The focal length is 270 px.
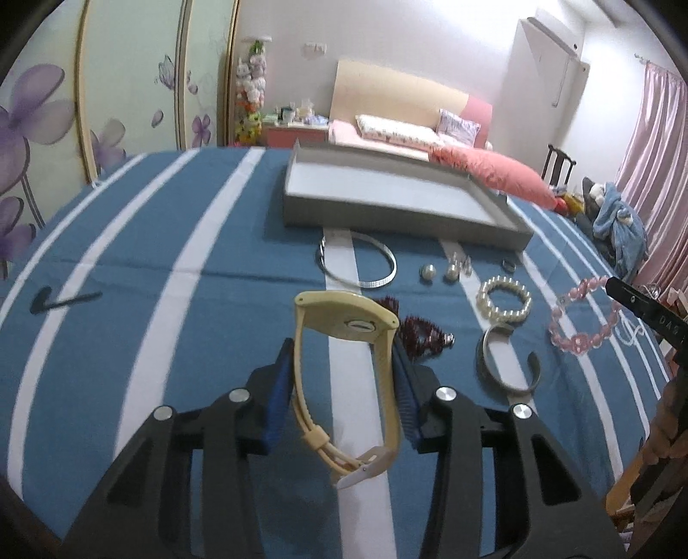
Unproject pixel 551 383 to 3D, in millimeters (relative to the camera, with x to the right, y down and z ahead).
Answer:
(186, 92, 167)

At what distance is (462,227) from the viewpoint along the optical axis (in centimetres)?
27.7

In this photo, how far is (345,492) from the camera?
105 mm

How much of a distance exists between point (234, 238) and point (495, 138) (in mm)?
2851

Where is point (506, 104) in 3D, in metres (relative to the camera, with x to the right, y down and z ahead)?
(1.628, -1.748, 1.806)

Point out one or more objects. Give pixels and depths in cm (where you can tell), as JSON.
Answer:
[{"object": "cream-yellow watch", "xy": [344, 320], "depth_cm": 11.7}, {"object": "silver cuff", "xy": [508, 366], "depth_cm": 17.7}, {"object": "empty grey tray", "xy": [400, 215], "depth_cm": 26.1}, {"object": "pearl bracelet", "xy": [504, 299]}, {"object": "dark red bead string", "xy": [424, 336]}, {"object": "thin bangle", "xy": [359, 265]}]

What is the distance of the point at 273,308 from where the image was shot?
18.4cm

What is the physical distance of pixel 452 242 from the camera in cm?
29.1

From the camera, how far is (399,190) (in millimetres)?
369

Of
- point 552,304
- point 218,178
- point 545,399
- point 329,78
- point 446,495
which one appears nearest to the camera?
point 446,495

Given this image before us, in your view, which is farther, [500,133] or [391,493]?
[500,133]

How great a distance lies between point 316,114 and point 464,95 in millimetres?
1337

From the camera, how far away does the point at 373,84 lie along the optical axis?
1706 mm

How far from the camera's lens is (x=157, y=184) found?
0.965ft

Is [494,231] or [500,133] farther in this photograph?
[500,133]

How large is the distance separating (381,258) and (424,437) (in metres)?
0.20

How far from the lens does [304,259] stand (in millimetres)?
226

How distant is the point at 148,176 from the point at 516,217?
0.57 meters
